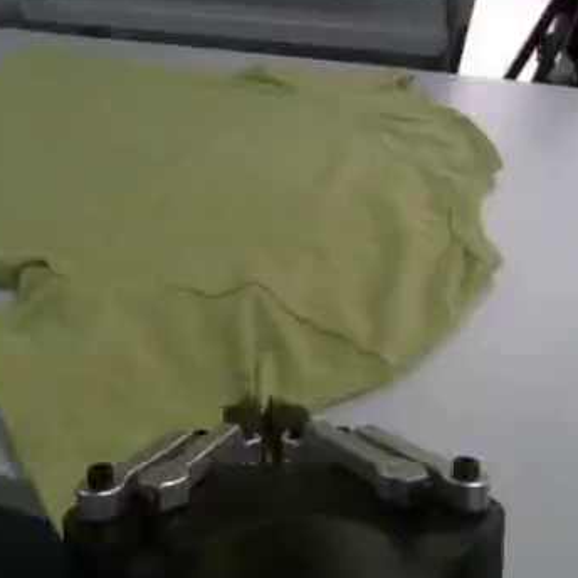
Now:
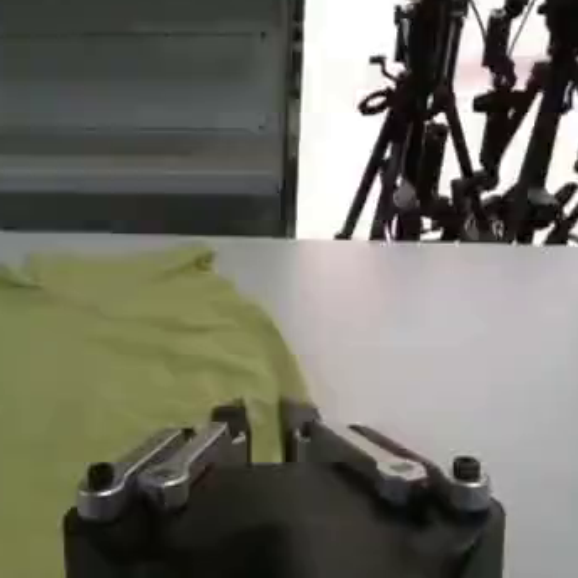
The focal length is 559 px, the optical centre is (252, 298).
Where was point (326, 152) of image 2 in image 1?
[488, 22]
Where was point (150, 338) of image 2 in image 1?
[378, 121]
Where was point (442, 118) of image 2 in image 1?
out of view
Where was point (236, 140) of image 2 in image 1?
[401, 2]
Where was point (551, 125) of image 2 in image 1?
out of view
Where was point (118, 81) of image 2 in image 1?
out of view
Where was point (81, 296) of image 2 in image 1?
[319, 94]
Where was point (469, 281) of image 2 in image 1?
out of view
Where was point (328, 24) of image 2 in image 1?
out of view
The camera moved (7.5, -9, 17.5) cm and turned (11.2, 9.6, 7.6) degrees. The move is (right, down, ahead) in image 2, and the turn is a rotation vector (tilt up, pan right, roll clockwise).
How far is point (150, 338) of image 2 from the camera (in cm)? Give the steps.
Same point in image 1: (378, 121)
Lens distortion: small
With the camera's turn undone = (378, 121) rotated by (-11.2, -9.6, -7.6) degrees = (263, 230)
Shift in x = 263 - 150 = 113 px
Pixels from centre = 263 - 252 = 11 px
Depth = (focal length × move right - pixels from centre × move ahead) / shift = (559 × 7.5 - 11 × 17.5) / 113 = (4192.5 - 192.5) / 113 = 4000 / 113 = 35.4 cm
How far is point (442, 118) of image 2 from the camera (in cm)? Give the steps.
Same point in image 1: out of view, so can't triangulate
Estimated depth ≈ 104.3 cm
